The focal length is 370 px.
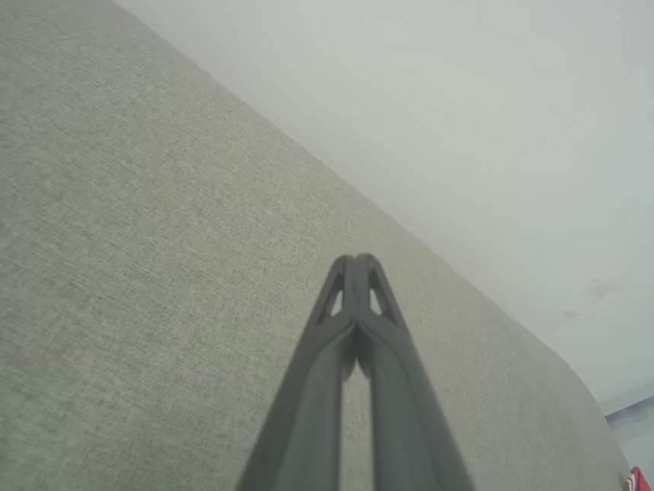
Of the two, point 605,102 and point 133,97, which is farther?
point 605,102

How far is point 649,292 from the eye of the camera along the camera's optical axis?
74.7cm

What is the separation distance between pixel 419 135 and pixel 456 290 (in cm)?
31.2

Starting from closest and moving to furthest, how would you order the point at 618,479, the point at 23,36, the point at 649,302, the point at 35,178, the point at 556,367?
the point at 35,178 → the point at 23,36 → the point at 618,479 → the point at 556,367 → the point at 649,302

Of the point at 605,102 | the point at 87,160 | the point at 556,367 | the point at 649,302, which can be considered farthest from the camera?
the point at 649,302

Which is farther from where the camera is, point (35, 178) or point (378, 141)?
point (378, 141)

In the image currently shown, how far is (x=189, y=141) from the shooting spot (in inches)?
11.69

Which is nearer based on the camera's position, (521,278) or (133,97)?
(133,97)

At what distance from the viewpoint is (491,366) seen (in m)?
0.363

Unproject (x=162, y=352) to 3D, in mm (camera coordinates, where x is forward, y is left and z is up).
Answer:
(188, 78, -51)

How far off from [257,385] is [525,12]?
0.597 metres

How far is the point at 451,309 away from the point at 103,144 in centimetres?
33.5

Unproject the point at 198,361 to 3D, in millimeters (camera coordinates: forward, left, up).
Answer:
(196, 64, -58)

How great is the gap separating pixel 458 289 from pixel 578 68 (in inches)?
16.06

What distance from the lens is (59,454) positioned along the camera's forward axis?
0.146m

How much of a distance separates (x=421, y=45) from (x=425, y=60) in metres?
0.023

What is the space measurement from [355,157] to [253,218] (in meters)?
0.416

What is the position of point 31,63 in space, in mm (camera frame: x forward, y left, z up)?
(250, 189, 116)

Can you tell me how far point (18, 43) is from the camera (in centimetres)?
25.5

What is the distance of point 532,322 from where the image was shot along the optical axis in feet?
2.748

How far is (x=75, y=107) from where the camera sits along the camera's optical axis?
0.249 meters

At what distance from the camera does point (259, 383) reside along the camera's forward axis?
0.680 ft

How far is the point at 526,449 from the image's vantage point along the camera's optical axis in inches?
12.33
